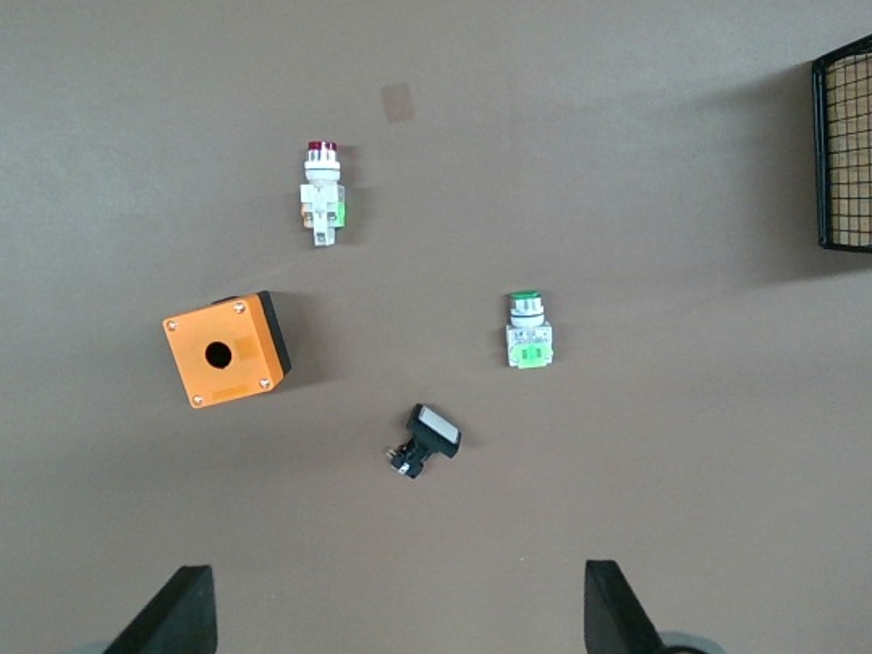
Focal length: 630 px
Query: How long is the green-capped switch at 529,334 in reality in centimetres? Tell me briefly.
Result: I'd put the green-capped switch at 529,334 at 6.5 cm.
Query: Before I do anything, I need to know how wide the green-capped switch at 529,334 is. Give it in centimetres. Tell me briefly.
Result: I'd put it at 3.7 cm.
